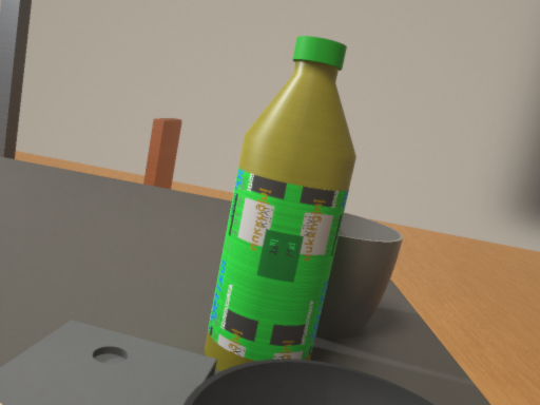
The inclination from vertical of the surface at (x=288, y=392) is 40°.
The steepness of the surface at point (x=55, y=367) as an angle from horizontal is 0°.
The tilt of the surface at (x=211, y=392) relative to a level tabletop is 63°.
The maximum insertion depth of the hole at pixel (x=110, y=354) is 0.004 m.
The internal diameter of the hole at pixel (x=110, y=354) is 0.017 m.
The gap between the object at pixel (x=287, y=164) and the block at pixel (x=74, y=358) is 0.022 m.
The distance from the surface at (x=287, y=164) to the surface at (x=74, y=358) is 0.146 m.
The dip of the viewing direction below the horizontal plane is 10°.
